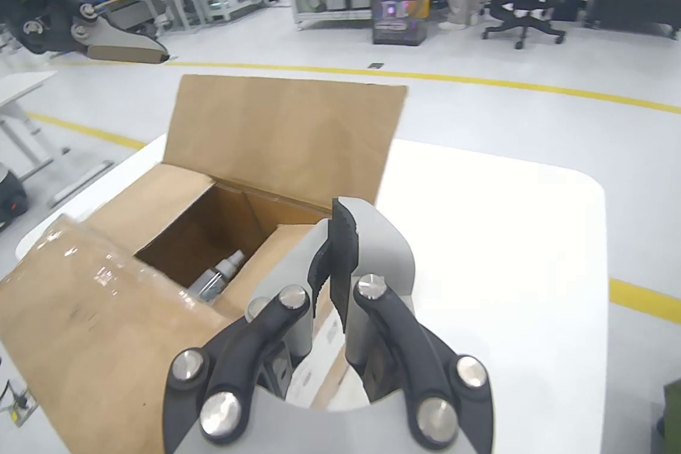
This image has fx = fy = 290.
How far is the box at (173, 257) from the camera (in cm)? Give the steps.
Actual span ≈ 33.5 cm
Opposite edges: (51, 423), (305, 80)
Apparent span = sqrt((305 - 51)^2 + (423 - 80)^2) = 427 px
Depth = focal length * actual span / apparent span = 290 * 33.5 / 427 = 22.8 cm
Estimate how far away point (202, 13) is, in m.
4.26
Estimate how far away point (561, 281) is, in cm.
33.5
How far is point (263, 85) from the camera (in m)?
0.31
